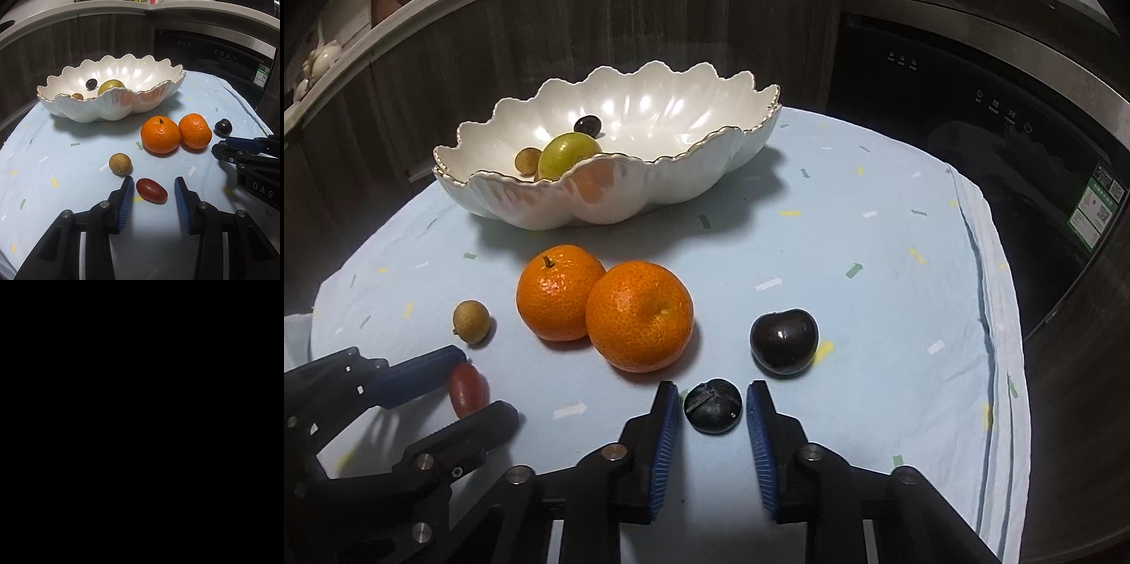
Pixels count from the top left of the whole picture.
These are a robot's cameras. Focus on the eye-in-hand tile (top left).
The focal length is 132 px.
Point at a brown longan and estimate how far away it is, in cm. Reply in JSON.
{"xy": [120, 163], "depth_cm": 12.2}
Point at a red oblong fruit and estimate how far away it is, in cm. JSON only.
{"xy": [152, 190], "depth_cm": 10.9}
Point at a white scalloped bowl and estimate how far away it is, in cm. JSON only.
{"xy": [147, 101], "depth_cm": 15.9}
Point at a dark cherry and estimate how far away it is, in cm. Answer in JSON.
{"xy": [91, 83], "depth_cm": 25.1}
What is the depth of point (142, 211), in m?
0.11
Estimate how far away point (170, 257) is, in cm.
7.8
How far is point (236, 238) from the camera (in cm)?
4.6
